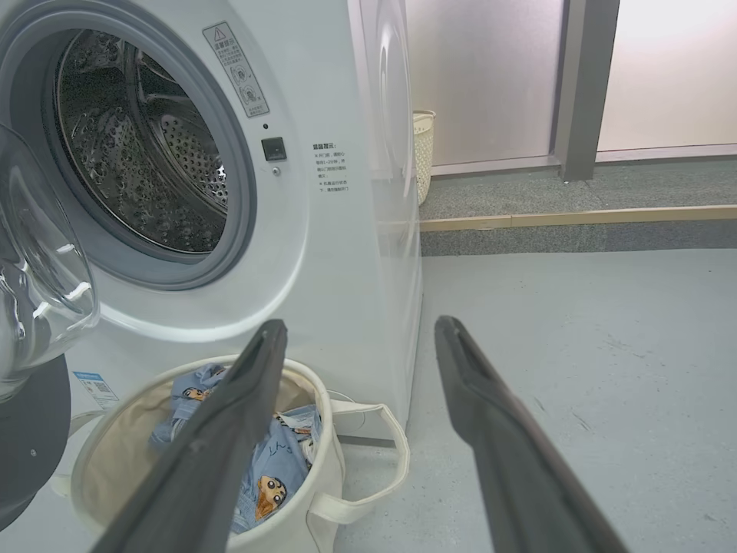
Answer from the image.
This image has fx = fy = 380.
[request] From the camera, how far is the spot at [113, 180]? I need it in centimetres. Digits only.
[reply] 59.8
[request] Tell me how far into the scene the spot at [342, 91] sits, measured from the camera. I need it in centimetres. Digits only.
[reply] 33.0
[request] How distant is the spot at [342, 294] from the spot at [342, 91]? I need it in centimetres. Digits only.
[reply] 21.9
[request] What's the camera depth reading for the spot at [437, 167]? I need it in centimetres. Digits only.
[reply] 134.9
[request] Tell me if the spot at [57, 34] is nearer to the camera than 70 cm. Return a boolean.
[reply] true
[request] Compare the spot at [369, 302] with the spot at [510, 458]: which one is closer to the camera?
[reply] spot at [510, 458]
